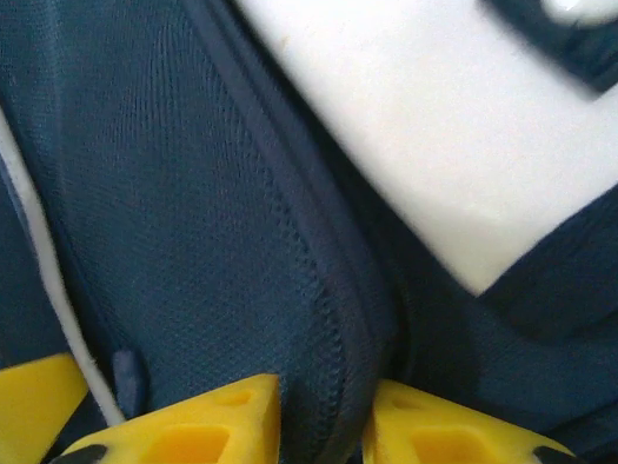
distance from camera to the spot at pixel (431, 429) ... 0.071 m
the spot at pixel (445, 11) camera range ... 0.075 m
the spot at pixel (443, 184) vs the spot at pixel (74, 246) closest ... the spot at pixel (443, 184)
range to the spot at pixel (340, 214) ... 0.087 m
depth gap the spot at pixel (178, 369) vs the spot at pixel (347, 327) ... 0.041 m
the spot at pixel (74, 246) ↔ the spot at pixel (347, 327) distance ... 0.111 m
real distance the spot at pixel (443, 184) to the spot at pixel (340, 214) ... 0.019 m
